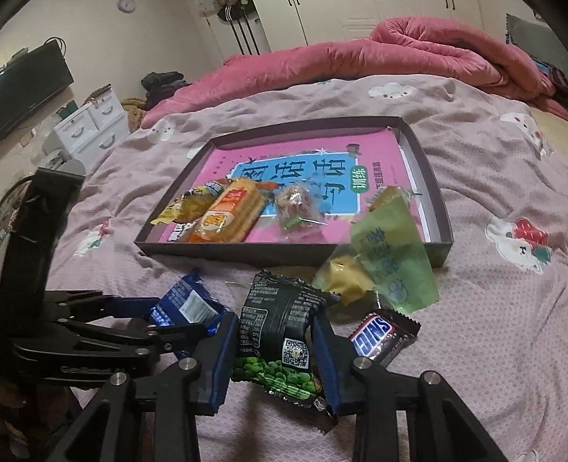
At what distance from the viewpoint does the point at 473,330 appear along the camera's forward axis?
0.111 meters

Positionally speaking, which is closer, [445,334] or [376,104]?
[445,334]

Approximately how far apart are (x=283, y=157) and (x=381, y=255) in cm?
21.2

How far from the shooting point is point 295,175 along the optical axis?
27.6cm

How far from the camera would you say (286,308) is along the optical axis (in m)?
0.111

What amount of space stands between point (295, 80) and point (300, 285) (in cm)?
68.4

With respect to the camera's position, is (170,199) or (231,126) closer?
(170,199)

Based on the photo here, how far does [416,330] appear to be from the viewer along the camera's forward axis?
12.2 cm

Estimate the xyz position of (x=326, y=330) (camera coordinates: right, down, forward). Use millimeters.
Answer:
(19, 42, 94)

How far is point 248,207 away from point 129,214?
0.792 feet

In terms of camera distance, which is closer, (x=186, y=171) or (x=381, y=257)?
(x=381, y=257)

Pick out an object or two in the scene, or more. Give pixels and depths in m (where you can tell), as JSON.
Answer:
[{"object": "round wall clock", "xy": [126, 3]}, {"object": "pink quilt", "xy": [414, 54]}, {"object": "pale green wrapper", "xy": [390, 256], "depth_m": 0.147}, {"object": "wall-hung television", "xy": [19, 98]}, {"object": "bed", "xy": [511, 327]}]

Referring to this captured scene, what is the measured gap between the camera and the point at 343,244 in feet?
0.499

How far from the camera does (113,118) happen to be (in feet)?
3.863

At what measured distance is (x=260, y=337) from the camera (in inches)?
4.23

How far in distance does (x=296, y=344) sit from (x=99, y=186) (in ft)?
1.880

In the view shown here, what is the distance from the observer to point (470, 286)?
0.432 feet

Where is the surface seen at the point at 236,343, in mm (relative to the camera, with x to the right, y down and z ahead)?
(-23, 54, 105)
